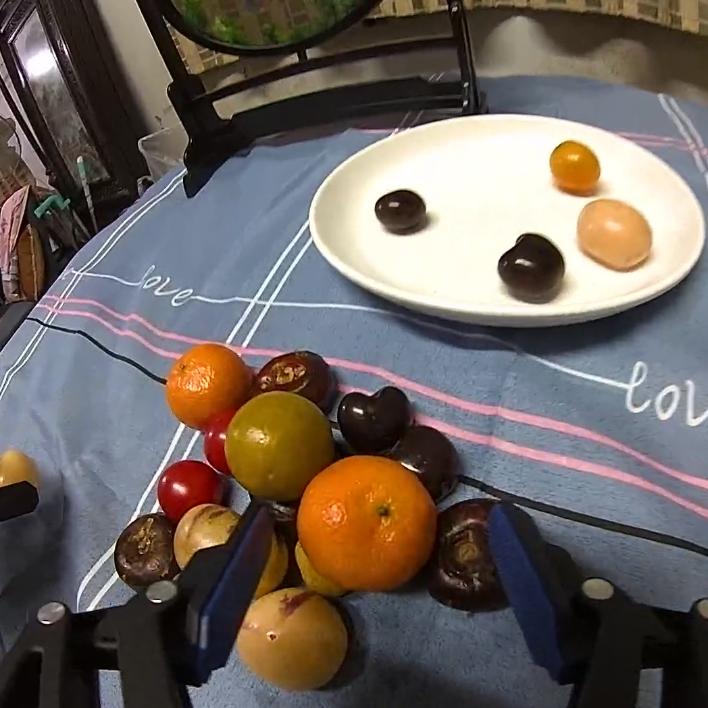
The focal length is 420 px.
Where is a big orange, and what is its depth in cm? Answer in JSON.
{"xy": [365, 522], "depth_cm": 11.7}
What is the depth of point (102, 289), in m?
0.338
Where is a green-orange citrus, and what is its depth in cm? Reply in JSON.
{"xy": [277, 444], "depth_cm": 13.1}
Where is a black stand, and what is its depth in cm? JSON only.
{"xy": [320, 107], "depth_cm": 37.7}
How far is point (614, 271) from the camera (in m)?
0.198
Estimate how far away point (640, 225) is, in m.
0.179
